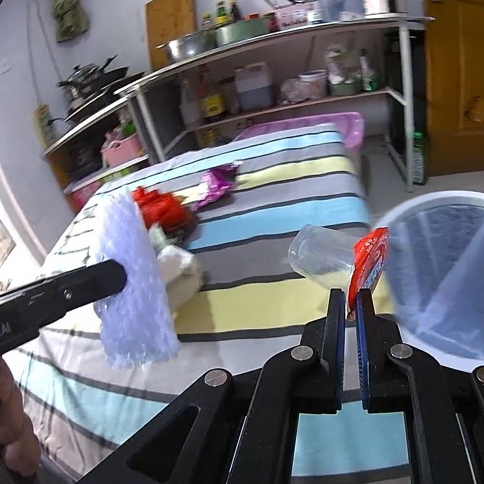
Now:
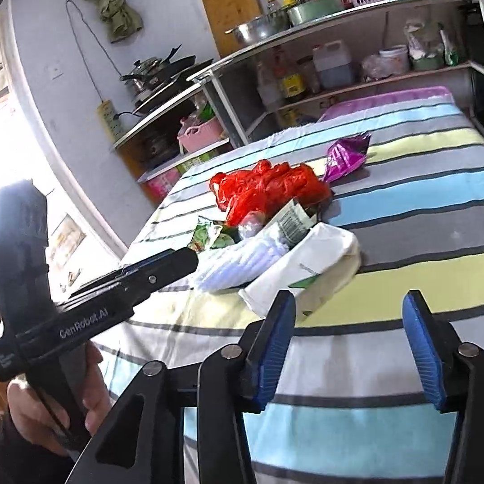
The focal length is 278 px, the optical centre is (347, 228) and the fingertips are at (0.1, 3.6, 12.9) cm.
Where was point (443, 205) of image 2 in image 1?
[283, 231]
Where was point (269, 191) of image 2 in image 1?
[141, 215]
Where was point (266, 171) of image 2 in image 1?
[141, 196]
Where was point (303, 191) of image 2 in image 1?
[166, 216]
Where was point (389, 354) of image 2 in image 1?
[210, 362]
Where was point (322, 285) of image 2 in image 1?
[166, 300]
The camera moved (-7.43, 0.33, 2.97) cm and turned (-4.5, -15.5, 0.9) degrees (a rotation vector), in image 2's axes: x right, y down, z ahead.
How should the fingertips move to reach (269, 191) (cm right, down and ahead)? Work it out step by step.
In image 1: (141, 215)
Lens distortion: too large to triangulate
Depth by eye ~ 24.4 cm
Right of the camera ~ -7.1 cm
Down from the camera ~ -3.4 cm
From the fingertips = (right, down, depth) - fingertips = (-7.1, -3.4, 24.4) - (0.1, 3.6, 12.9) = (-7.2, -7.0, 11.5) cm
Between the fingers? no
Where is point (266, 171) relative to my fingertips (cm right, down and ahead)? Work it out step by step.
In image 1: (141, 196)
Lens distortion: too large to triangulate
Depth by eye ~ 25.0 cm
Right of the camera ~ -7.6 cm
Down from the camera ~ -5.4 cm
From the fingertips = (right, down, depth) - fingertips = (-7.6, -5.4, 25.0) - (0.1, 3.6, 12.9) = (-7.7, -9.0, 12.1) cm
Between the fingers? no
